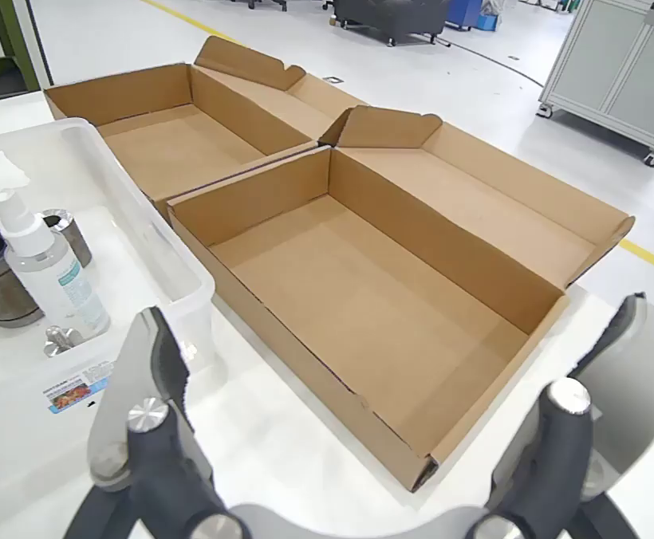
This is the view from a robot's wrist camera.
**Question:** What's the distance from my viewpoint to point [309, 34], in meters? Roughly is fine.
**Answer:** About 3.45 m

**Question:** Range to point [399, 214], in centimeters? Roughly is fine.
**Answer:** About 45 cm

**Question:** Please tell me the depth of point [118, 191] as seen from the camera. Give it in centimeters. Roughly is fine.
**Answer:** About 39 cm

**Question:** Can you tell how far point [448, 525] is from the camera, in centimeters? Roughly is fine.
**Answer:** About 6 cm

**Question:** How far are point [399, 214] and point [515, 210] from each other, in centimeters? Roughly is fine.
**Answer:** About 18 cm

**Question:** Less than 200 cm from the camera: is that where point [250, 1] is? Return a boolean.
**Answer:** False

